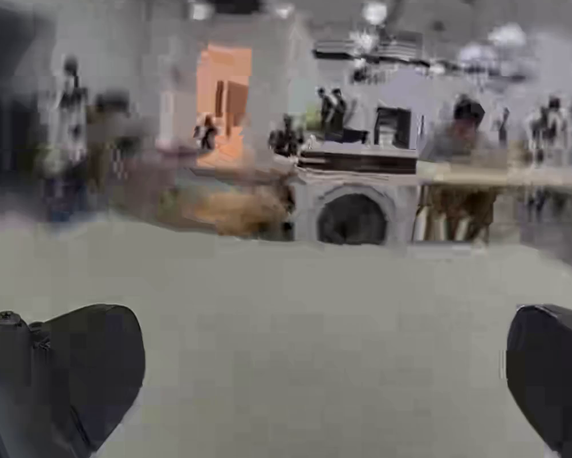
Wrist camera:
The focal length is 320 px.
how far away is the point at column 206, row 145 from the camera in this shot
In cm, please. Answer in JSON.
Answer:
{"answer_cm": 368}
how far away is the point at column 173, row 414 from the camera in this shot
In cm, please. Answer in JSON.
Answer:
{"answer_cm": 43}
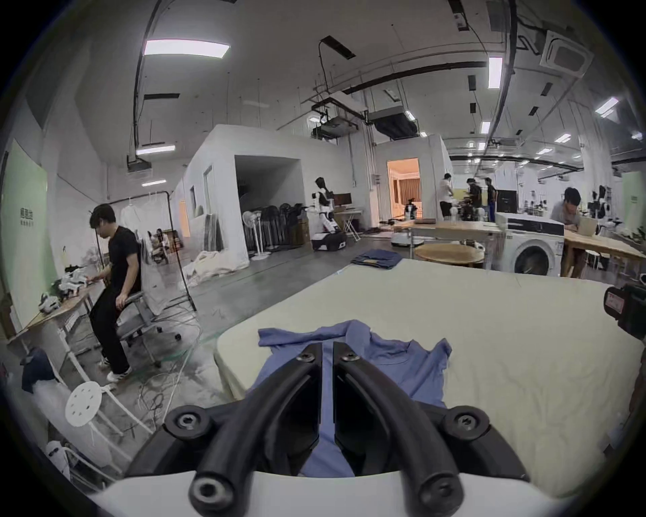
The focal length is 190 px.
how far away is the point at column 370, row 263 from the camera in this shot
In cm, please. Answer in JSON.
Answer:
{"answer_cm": 108}
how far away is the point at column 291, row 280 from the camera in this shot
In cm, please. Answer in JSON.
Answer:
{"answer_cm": 262}
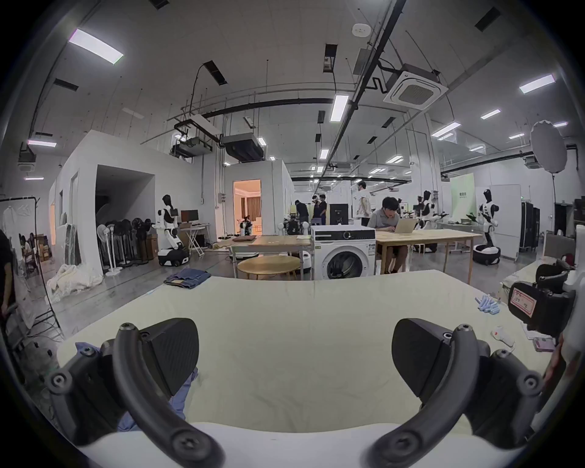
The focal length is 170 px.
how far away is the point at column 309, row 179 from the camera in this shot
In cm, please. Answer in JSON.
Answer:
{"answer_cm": 829}
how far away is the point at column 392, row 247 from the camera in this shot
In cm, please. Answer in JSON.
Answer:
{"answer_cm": 207}
